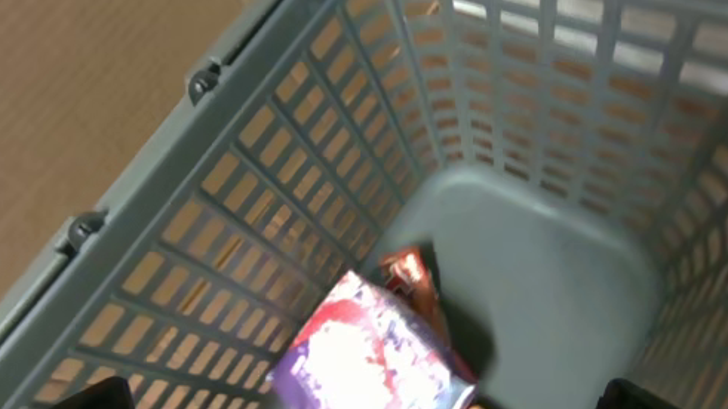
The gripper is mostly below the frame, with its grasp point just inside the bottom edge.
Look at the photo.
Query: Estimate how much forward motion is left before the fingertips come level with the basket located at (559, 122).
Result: The basket is 269 mm ahead.
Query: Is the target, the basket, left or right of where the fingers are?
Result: Should be right.
